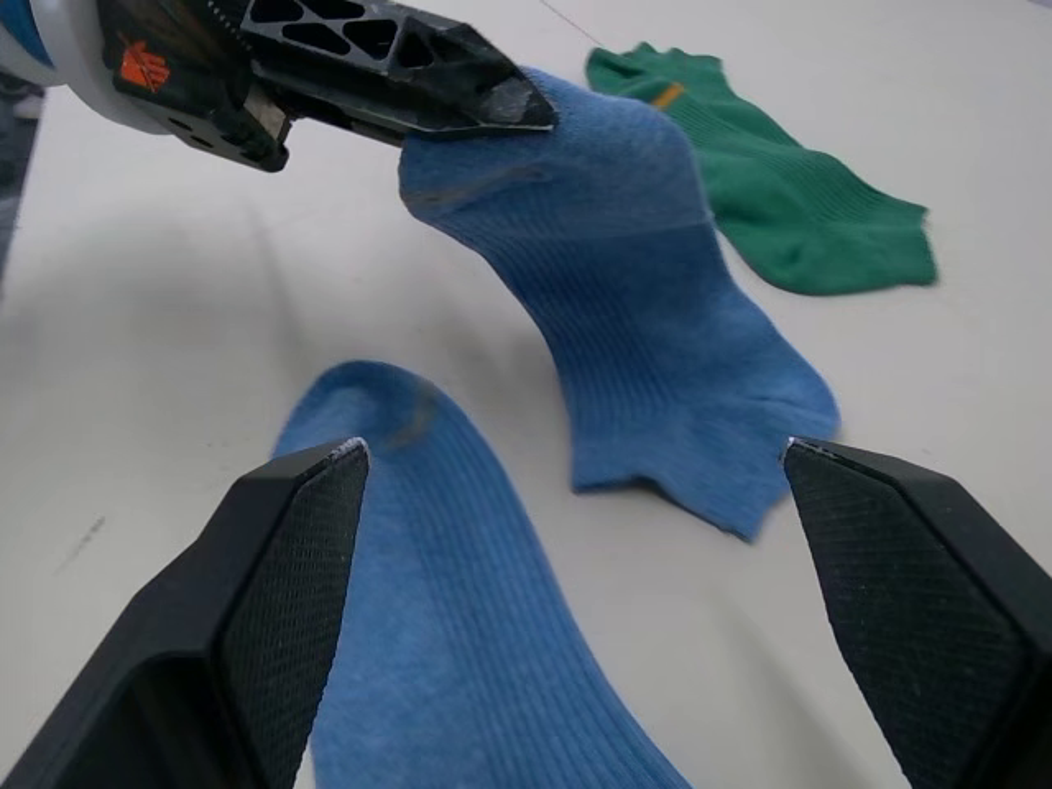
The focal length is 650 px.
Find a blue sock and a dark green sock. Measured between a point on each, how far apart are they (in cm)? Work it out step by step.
Blue sock: at (687, 393), depth ≈ 23.0 cm
Dark green sock: at (812, 229), depth ≈ 31.1 cm
Offset across the image ≈ 11.4 cm
Depth offset = 31.1 - 23.0 = 8.1 cm
Total distance = √(offset across the image² + depth offset²) = √(11.4² + 8.1²) = 14.0 cm
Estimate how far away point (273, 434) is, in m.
0.233
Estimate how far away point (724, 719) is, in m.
0.166
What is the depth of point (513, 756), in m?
0.153
